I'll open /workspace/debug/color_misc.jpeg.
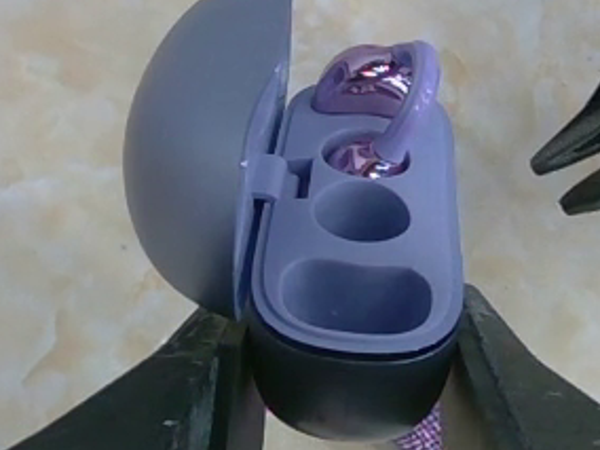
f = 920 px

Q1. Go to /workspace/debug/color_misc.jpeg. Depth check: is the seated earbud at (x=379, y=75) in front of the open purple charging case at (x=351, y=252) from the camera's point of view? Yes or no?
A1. no

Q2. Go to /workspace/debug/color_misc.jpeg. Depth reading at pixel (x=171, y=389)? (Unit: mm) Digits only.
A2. 97

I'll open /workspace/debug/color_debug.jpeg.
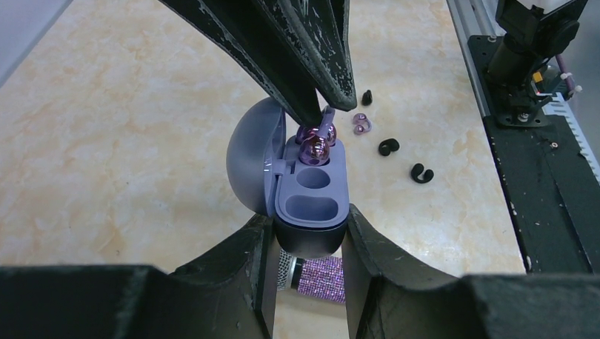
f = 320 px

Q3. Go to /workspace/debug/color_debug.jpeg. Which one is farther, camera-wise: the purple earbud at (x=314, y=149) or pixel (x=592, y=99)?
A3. pixel (x=592, y=99)

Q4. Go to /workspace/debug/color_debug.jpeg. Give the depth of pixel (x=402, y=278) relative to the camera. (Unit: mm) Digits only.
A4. 67

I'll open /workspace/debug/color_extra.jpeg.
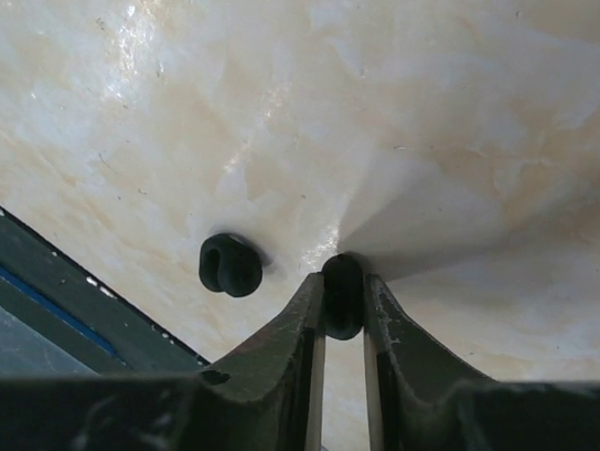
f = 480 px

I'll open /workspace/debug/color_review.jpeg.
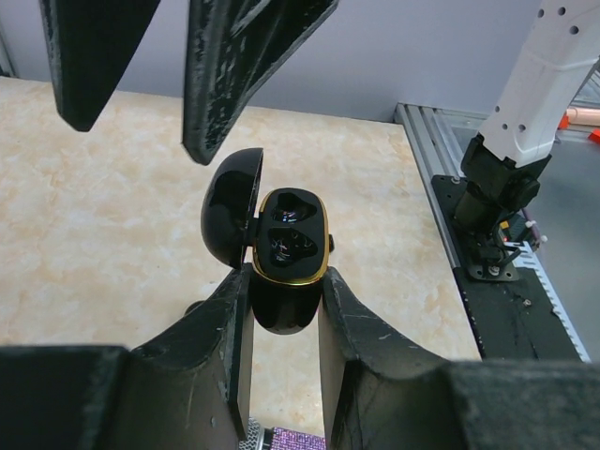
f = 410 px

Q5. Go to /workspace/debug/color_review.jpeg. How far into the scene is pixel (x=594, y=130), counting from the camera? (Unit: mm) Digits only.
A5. 851

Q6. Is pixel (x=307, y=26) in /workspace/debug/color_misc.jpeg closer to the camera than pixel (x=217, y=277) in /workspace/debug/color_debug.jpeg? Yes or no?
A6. no

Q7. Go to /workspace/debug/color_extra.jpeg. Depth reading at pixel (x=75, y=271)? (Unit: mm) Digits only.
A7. 259

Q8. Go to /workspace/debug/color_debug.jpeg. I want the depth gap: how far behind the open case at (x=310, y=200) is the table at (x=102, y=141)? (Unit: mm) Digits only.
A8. 312

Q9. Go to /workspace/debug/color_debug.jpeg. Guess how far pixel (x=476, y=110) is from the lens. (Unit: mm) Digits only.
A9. 453

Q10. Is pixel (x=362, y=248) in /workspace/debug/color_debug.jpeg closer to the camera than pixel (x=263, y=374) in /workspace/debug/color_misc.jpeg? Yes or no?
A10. yes

